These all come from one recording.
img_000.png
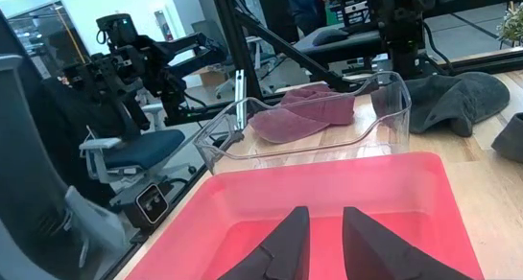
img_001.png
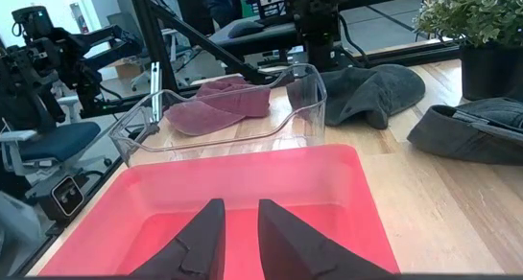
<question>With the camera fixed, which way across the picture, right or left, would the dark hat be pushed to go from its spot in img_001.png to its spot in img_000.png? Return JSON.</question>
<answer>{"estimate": "right"}</answer>
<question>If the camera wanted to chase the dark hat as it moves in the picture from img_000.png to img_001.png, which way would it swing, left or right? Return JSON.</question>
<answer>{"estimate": "left"}</answer>
